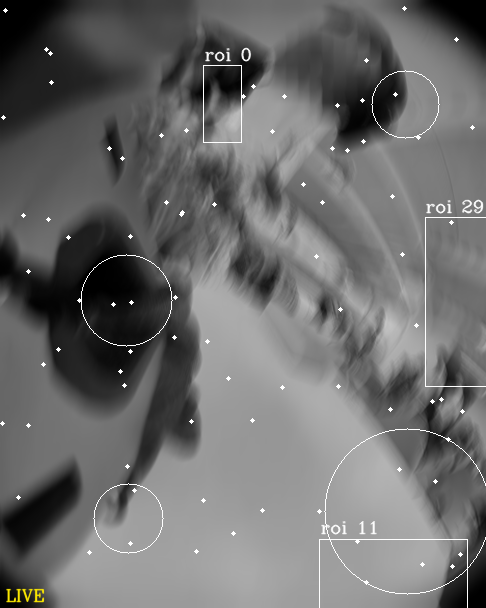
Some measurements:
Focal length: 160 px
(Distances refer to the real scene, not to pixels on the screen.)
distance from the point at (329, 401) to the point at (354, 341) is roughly 65.3 in
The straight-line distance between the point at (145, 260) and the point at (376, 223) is 71.9 in.
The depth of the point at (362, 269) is 50.1 in.
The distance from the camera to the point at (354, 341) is 58.3 in.
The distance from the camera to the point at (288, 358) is 11.5 in.
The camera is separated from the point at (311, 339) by 10.5 in.
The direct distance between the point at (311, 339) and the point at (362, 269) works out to 58.4 in.
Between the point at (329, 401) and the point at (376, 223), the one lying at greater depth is the point at (376, 223).
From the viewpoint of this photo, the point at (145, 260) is 2.9 in away.
